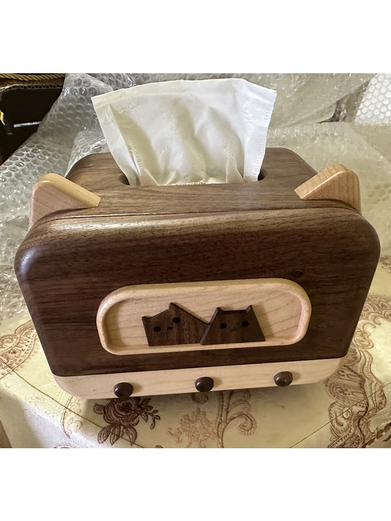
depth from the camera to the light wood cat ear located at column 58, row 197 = 332 millimetres
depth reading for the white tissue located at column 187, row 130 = 402 millimetres
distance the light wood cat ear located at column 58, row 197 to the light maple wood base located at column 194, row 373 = 146 millimetres
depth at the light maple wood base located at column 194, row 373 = 382 millimetres
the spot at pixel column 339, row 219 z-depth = 328 millimetres
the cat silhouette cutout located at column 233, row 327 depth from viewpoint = 354 millimetres
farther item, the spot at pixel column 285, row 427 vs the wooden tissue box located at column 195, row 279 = The spot at pixel column 285, row 427
